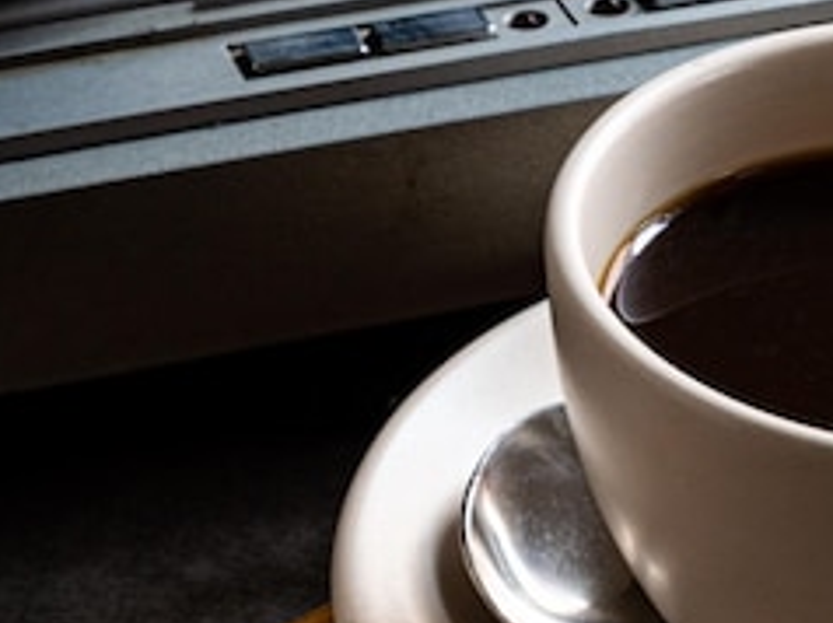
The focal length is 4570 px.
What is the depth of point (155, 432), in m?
0.732
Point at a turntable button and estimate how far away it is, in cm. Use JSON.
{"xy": [299, 50], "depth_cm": 70.2}
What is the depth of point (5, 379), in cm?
68.2
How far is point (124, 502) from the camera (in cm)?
71.6
